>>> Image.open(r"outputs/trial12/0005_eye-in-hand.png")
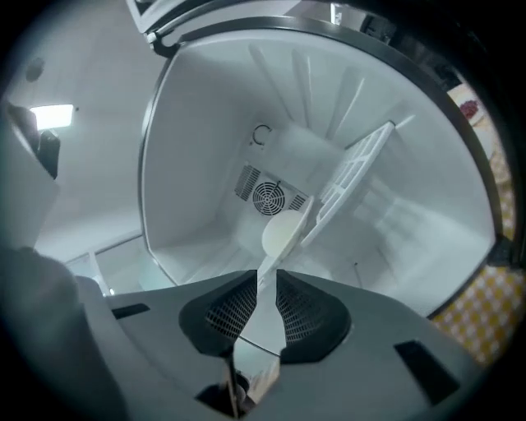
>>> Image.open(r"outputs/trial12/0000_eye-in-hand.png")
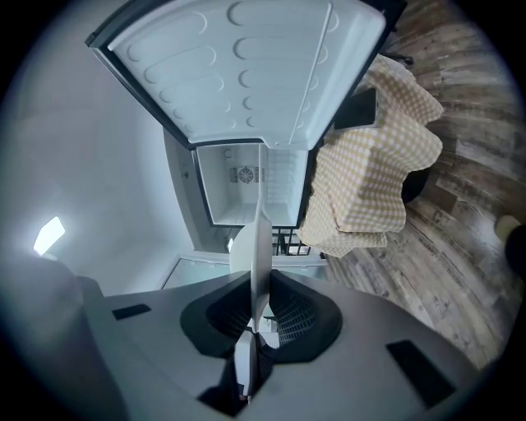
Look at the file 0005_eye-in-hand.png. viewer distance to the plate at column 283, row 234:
17cm
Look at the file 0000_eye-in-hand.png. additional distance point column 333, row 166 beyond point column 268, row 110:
8cm
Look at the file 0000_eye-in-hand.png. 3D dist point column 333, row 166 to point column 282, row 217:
38cm
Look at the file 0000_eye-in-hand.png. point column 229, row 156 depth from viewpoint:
62cm
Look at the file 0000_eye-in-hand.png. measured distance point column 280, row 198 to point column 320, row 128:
52cm
